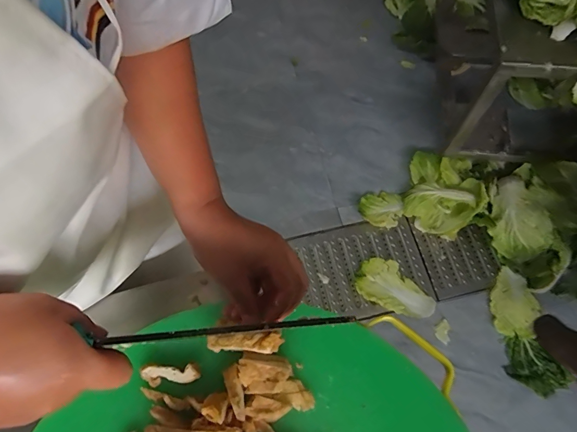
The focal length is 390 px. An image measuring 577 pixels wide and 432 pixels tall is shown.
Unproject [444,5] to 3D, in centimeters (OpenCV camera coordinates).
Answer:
(60.3, -80.9, 148.2)

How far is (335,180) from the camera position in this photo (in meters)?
1.418

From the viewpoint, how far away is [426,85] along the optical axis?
157.1cm

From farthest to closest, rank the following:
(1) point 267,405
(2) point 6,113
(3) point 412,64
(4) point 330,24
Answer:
1. (4) point 330,24
2. (3) point 412,64
3. (1) point 267,405
4. (2) point 6,113

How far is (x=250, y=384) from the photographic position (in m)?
0.324

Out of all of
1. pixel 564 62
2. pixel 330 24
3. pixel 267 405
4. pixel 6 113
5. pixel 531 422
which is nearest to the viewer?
pixel 6 113

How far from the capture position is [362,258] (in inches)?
49.72

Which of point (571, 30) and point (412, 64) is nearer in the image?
point (571, 30)

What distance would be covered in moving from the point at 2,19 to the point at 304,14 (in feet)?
6.487

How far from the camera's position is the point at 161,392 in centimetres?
33.3

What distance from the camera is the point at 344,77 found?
169.3 cm

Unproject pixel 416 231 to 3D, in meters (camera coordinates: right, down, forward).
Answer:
(0.439, 0.054, 1.318)

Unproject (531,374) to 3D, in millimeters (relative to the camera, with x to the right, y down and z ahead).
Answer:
(767, 500, 1207)

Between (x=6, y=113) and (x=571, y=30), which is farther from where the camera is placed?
(x=571, y=30)

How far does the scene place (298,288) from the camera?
334 mm

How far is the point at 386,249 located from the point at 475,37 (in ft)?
2.870

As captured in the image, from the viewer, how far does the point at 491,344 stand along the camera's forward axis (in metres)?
1.297

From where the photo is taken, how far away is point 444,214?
4.304 ft

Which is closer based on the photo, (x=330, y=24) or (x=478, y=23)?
(x=478, y=23)

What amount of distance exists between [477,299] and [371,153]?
667 mm

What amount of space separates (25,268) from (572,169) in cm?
182.0

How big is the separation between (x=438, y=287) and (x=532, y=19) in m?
0.770

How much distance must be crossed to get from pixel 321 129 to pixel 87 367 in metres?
1.415
